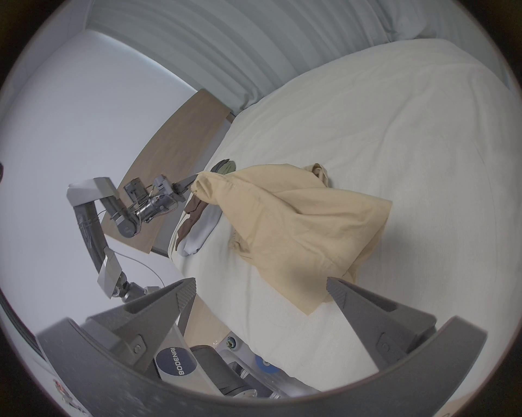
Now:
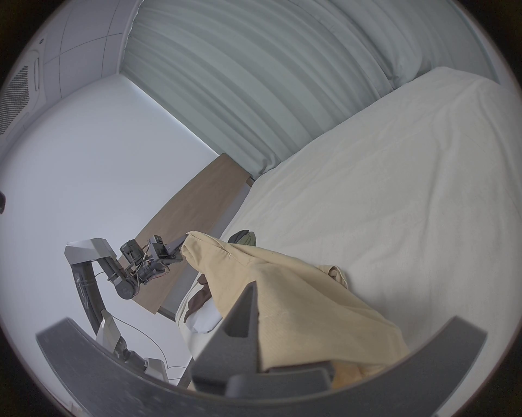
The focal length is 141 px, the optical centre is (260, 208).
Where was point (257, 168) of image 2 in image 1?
[238, 103]
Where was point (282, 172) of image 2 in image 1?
[264, 106]
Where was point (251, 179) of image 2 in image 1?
[232, 115]
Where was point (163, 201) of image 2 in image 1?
[143, 143]
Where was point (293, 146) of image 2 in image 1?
[277, 81]
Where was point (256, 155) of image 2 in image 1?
[238, 89]
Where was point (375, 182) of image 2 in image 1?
[345, 111]
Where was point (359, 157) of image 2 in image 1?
[336, 92]
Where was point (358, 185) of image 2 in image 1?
[330, 114]
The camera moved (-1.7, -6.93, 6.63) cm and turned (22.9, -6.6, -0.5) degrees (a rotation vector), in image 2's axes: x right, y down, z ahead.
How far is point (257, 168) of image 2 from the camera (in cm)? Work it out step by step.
Same point in image 1: (238, 103)
Lens distortion: too large to triangulate
Depth by eye: about 141.6 cm
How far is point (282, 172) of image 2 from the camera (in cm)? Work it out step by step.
Same point in image 1: (264, 106)
Lens distortion: too large to triangulate
Depth by eye: about 104.0 cm
